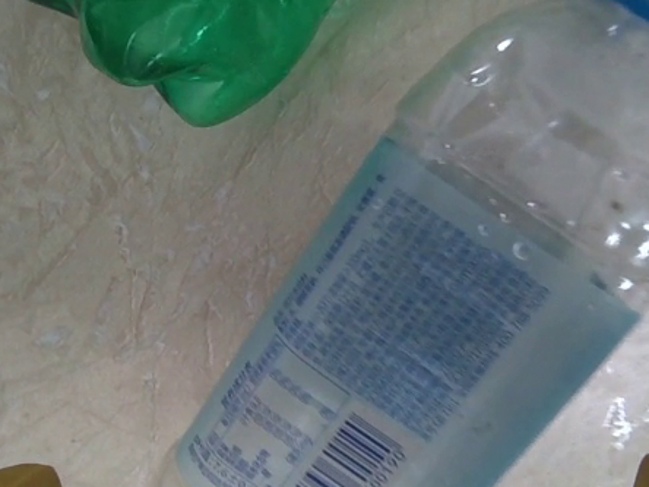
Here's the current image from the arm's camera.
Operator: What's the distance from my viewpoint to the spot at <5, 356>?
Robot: 178 millimeters
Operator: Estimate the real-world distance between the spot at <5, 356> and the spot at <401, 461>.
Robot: 141 millimeters
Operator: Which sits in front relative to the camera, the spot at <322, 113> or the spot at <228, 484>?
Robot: the spot at <228, 484>
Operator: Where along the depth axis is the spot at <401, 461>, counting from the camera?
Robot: 94 millimeters
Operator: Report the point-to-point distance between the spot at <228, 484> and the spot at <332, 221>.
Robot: 52 millimeters
